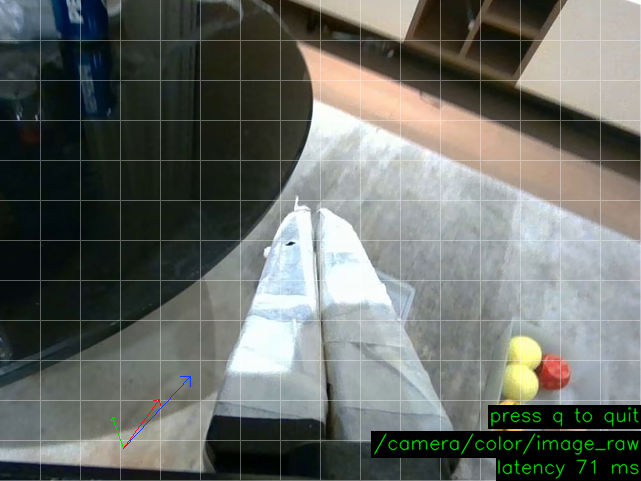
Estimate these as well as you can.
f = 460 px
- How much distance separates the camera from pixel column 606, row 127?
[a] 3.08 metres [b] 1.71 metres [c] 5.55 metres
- [b] 1.71 metres
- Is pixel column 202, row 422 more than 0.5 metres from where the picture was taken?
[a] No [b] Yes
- [b] Yes
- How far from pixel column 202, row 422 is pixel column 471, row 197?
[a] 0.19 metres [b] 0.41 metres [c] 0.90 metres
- [c] 0.90 metres
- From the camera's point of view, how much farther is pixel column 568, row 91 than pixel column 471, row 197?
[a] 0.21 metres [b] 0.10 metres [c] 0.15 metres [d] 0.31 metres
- [a] 0.21 metres
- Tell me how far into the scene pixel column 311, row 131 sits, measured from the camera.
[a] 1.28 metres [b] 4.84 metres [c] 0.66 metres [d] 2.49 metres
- [a] 1.28 metres
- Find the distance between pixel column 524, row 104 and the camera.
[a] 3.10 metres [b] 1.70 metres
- [b] 1.70 metres
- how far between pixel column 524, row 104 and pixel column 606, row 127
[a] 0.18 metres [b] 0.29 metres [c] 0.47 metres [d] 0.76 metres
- [b] 0.29 metres
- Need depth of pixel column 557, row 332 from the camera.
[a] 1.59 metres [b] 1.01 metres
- [b] 1.01 metres
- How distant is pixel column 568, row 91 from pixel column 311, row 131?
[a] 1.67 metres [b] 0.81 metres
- [b] 0.81 metres
